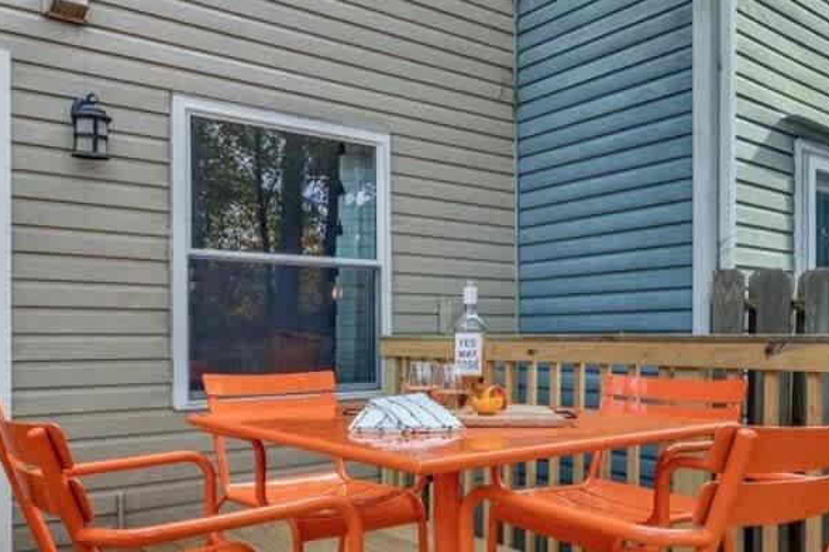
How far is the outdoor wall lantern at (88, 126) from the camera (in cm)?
346.5
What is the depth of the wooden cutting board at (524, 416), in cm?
184.9
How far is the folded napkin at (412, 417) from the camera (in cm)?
168.6
